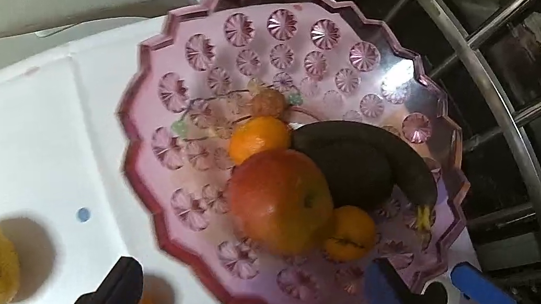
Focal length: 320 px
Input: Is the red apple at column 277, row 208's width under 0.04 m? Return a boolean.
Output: False
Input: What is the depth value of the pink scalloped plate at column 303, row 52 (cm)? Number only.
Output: 28
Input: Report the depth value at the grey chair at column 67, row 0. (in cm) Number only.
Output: 25
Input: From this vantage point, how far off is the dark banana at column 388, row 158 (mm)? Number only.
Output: 248
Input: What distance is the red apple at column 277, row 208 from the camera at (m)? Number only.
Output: 0.18
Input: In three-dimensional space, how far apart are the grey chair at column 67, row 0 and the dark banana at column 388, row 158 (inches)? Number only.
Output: 13
